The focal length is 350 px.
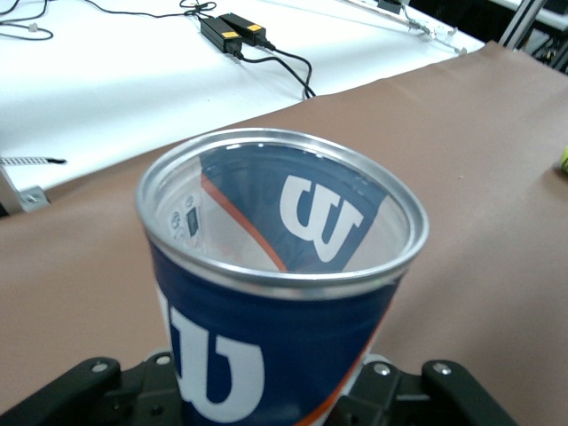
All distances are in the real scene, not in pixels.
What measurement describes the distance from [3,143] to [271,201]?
0.47 m

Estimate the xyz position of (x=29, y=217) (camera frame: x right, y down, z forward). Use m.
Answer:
(-0.273, 0.001, 0.362)

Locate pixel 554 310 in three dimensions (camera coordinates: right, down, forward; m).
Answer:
(0.307, 0.107, 0.391)

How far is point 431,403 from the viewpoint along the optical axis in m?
0.10

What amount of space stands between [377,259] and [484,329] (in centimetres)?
30.9

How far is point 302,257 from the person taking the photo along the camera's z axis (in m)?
0.15

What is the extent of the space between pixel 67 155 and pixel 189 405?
1.479 ft

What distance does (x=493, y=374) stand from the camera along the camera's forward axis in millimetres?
330

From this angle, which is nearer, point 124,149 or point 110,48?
point 124,149

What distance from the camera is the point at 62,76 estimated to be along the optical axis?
55.0 centimetres

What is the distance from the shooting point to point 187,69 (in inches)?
24.67

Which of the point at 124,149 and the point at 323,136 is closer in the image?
the point at 124,149

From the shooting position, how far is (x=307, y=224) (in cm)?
14.4

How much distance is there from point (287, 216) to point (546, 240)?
0.48 metres

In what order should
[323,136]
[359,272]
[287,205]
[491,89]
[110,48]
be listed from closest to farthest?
[359,272] → [287,205] → [323,136] → [110,48] → [491,89]

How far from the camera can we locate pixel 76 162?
0.43 meters

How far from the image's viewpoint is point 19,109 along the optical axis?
48.1 cm

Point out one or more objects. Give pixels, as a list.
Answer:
- clear Wilson ball can (280, 293)
